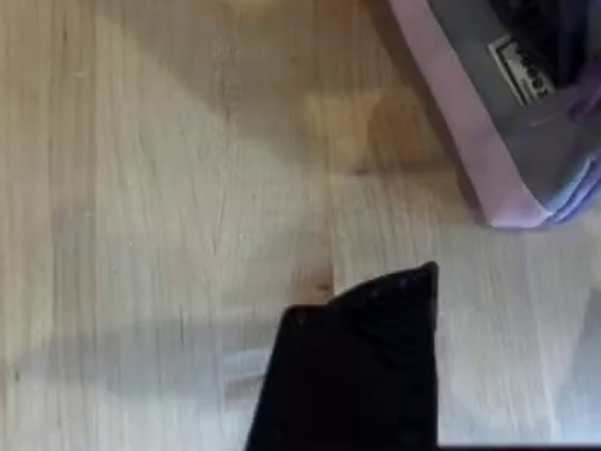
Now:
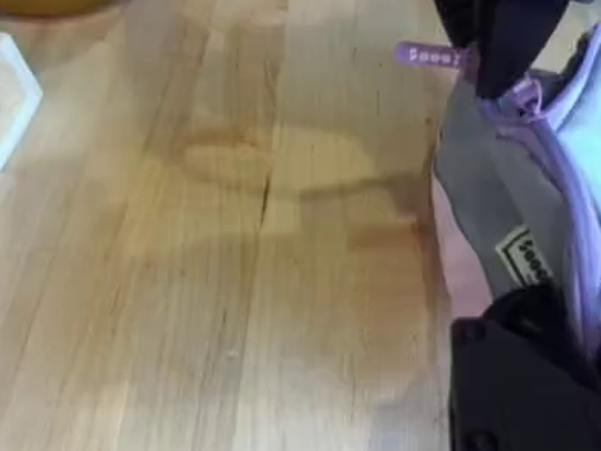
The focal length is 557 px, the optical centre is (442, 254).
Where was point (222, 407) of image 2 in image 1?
[79, 139]
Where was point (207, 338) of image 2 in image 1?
[50, 66]
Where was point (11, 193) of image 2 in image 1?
out of view
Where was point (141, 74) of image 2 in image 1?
out of view
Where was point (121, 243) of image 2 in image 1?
out of view
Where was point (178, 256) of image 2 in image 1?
out of view
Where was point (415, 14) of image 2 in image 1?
out of view
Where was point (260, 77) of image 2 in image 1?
out of view
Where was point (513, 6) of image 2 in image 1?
out of view
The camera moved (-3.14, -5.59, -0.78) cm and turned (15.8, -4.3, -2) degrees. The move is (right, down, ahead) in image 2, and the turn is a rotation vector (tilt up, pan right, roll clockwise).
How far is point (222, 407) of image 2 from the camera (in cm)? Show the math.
Same point in image 1: (79, 139)
Lens distortion: small
Corrected for the turn = (79, 139) rotated by (-15.8, 4.3, 2) degrees = (144, 285)
Parallax in y = 285 - 407 = -122 px
Pixels from centre = 285 - 254 = 31 px
Depth = (focal length · move down - pixels from centre · move ahead) / parallax = (557 · (-5.59) - 31 · (-0.78)) / (-122) = (-3113.63 - (-24.18)) / (-122) = -3089.45 / (-122) = 25.3 cm
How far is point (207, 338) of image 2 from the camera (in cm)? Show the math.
Same point in image 1: (50, 66)
Lens distortion: small
Corrected for the turn = (50, 66) rotated by (-15.8, 4.3, 2) degrees = (131, 220)
Parallax in y = 220 - 338 = -118 px
Pixels from centre = 220 - 254 = -34 px
Depth = (focal length · move down - pixels from centre · move ahead) / parallax = (557 · (-5.59) - (-34) · (-0.78)) / (-118) = (-3113.63 - 26.52) / (-118) = -3140.15 / (-118) = 26.6 cm
